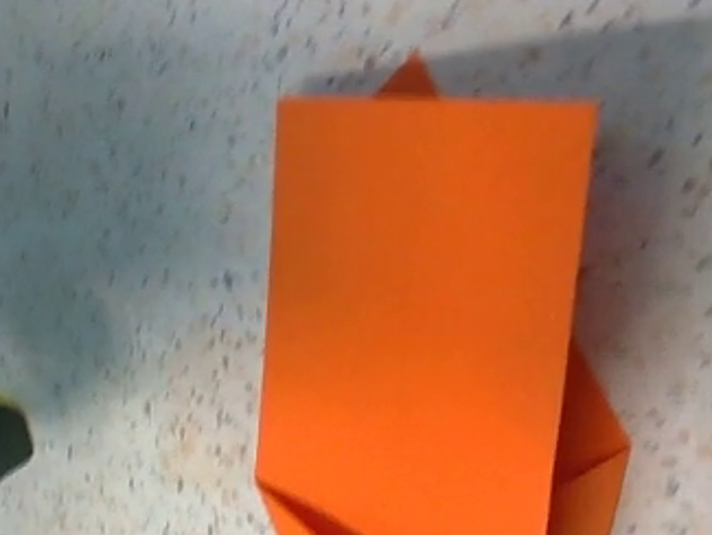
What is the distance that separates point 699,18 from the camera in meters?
0.151

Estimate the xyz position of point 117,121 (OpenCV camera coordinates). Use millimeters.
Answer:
(-72, -44, 263)

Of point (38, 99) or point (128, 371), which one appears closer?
point (128, 371)

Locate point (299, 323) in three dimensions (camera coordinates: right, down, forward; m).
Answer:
(-0.013, 0.013, 0.196)

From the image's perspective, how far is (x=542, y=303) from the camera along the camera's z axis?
0.466ft

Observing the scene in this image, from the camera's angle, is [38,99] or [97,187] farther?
[38,99]

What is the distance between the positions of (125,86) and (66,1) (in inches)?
1.85

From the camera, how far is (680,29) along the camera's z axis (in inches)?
6.01

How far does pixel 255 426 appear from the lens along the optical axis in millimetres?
218

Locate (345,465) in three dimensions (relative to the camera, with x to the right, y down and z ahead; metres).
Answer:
(-0.002, 0.043, 0.182)

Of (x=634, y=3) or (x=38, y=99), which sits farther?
(x=38, y=99)

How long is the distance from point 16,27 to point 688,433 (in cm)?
26.2

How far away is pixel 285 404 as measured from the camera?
0.199m

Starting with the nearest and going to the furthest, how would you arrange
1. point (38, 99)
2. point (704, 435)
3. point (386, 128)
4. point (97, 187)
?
point (704, 435) < point (386, 128) < point (97, 187) < point (38, 99)

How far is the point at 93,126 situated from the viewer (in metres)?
0.271

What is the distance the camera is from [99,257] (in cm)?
26.7

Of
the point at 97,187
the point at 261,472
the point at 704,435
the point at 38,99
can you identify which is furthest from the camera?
the point at 38,99

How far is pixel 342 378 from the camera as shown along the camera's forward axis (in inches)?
7.20

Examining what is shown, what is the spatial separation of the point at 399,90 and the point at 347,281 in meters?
0.044

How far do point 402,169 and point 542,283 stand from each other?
4.0 cm

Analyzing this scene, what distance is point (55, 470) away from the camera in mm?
282

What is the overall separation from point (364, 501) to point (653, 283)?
0.237ft

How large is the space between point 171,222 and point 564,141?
136mm
